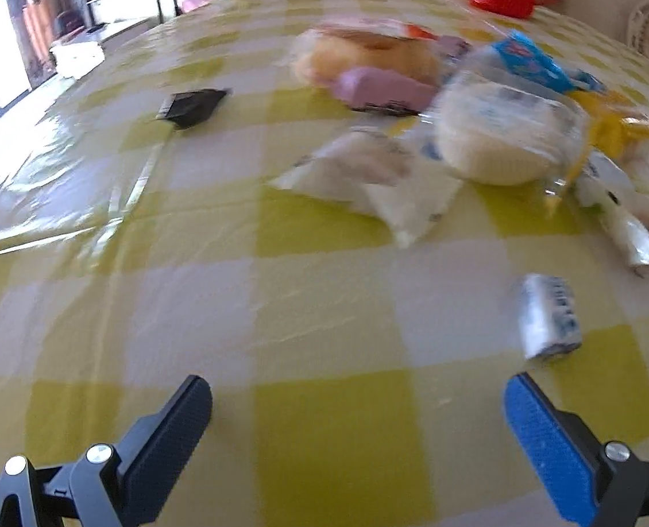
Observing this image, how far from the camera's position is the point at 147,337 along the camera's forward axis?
13.1 centimetres

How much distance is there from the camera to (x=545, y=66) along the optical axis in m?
0.183

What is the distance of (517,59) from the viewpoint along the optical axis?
190 mm

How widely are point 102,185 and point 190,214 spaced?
8.7 centimetres

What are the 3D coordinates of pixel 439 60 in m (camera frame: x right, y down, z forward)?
(0.079, -0.147, 0.215)

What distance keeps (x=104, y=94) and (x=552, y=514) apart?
0.481 m

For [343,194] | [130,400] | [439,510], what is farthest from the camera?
[343,194]

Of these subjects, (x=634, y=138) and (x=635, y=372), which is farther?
(x=634, y=138)

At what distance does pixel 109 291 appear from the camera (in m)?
0.146

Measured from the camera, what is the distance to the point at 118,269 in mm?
153

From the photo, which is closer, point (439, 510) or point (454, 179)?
point (439, 510)

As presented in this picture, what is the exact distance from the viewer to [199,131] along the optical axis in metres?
0.221

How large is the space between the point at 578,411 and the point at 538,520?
45mm

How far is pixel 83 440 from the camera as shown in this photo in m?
0.104

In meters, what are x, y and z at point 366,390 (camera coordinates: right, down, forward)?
(0.014, 0.044, 0.115)

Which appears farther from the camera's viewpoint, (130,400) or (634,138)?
(634,138)

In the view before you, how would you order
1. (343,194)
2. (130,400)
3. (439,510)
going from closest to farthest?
(439,510), (130,400), (343,194)

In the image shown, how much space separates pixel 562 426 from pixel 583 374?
0.060 metres

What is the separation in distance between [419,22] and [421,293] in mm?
433

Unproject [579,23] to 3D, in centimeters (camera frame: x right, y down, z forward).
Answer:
(65.1, -66.3, 59.4)

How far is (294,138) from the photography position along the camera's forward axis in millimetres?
207

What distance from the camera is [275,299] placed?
0.139 m

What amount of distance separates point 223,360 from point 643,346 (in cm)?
18.7
